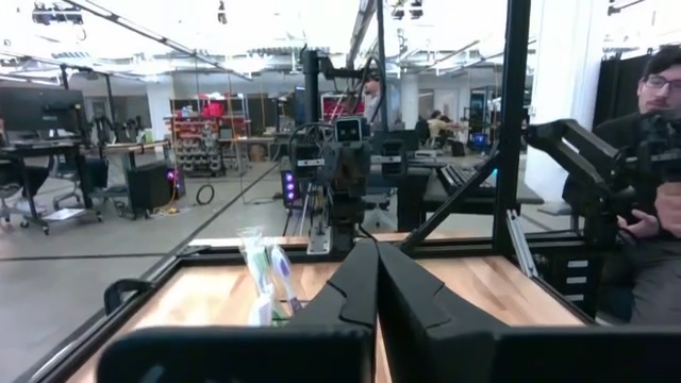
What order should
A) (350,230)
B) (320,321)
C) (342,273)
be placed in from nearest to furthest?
(320,321) → (342,273) → (350,230)

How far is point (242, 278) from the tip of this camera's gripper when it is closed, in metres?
0.667

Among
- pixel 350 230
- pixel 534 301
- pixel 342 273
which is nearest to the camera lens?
pixel 342 273

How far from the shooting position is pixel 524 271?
27.69 inches

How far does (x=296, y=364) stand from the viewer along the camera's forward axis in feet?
0.119

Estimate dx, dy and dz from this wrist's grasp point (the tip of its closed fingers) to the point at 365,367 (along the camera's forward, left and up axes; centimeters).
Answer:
(-7.3, 0.8, 0.1)

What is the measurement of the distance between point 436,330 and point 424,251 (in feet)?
2.524

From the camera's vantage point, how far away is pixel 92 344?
502mm

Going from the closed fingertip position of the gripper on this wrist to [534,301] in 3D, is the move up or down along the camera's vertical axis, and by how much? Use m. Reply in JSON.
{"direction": "down", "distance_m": 0.171}

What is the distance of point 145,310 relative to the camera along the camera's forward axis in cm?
61.1

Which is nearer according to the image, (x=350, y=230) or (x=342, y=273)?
(x=342, y=273)

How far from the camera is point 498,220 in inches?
30.22

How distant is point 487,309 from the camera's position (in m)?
0.589

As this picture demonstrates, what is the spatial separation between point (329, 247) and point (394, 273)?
70.4 centimetres

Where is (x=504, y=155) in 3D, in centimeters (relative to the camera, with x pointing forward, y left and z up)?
(72.0, -33.9, 8.2)

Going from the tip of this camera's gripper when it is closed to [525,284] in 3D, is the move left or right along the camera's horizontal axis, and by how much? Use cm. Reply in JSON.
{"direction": "right", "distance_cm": 34.1}

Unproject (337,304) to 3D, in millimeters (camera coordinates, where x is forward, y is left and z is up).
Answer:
(66, 1, -21)

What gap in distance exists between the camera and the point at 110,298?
62.9cm

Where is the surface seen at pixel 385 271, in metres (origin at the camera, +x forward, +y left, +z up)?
(0.085, -0.010, -0.019)

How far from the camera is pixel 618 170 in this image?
0.720m

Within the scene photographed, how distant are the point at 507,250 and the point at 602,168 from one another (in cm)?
27.3

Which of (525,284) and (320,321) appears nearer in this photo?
(320,321)

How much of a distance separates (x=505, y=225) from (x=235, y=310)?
0.591 meters

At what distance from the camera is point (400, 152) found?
0.585 m

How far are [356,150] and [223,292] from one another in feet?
1.255

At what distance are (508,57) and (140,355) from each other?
0.754m
